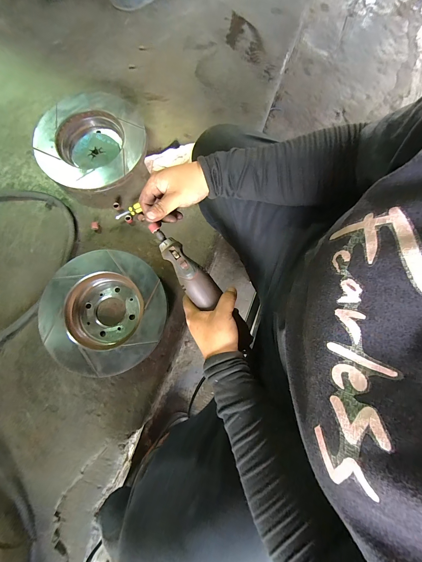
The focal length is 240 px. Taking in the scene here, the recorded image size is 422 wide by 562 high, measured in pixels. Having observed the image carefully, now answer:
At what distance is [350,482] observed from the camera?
0.502 ft

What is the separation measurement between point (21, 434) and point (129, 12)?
111.1cm

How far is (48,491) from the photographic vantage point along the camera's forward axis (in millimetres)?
466

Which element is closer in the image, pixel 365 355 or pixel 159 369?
pixel 365 355

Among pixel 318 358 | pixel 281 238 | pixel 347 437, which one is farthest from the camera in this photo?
pixel 281 238

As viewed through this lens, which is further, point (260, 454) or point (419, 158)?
point (260, 454)

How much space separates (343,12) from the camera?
1.042 m

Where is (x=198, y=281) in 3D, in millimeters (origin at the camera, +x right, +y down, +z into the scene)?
(-18, 1, 341)

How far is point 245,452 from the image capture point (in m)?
0.260

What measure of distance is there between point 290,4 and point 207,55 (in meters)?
0.306

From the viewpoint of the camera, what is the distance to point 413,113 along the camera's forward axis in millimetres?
221

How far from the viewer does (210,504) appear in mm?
273

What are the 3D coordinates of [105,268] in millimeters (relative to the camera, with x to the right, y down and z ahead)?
(-222, -27, 511)

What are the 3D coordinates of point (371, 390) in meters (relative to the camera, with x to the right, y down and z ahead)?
(0.103, 0.071, 0.155)

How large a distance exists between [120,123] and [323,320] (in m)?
0.650

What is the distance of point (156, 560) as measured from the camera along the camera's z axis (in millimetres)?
243

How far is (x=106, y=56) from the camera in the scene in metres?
0.672

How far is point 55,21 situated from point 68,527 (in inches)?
48.96

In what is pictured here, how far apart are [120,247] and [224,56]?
62.0 centimetres

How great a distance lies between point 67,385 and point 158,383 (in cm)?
19.0

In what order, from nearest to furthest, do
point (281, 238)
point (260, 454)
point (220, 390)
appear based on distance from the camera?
point (260, 454) < point (220, 390) < point (281, 238)

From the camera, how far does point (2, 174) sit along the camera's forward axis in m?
0.603

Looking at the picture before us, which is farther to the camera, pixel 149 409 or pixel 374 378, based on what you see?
pixel 149 409
